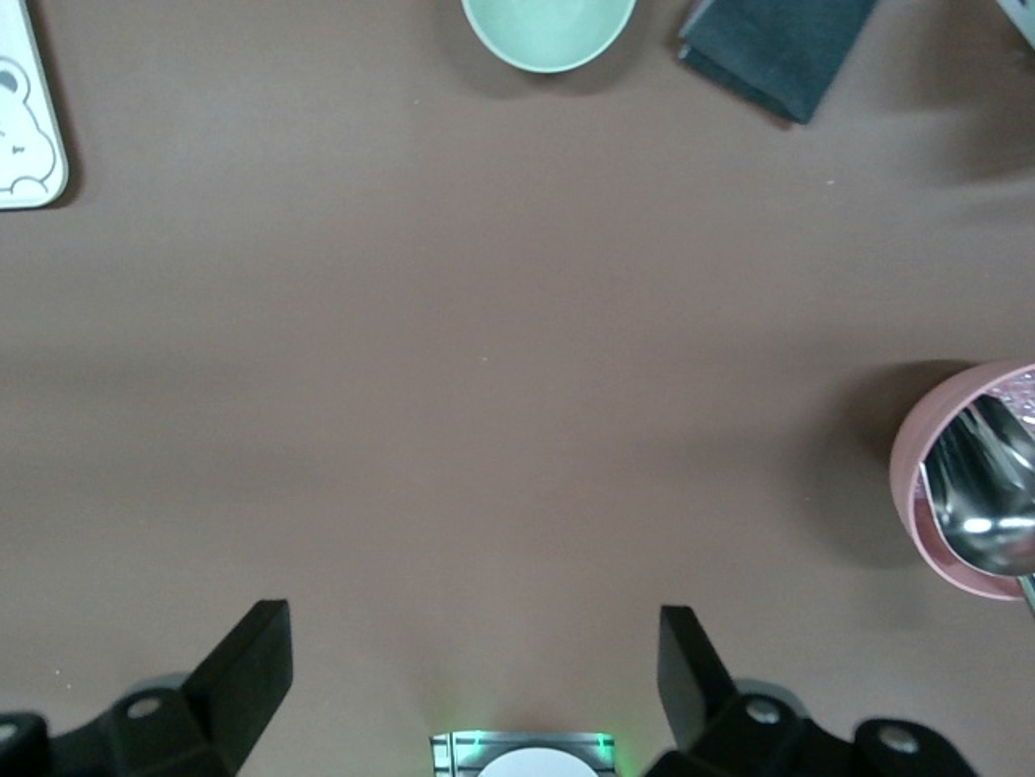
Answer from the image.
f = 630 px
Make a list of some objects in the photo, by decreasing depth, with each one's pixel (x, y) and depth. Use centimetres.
silver metal spoon: [979, 475], 50.5 cm
pink cup: [920, 428], 49.2 cm
dark teal cloth: [781, 55], 45.9 cm

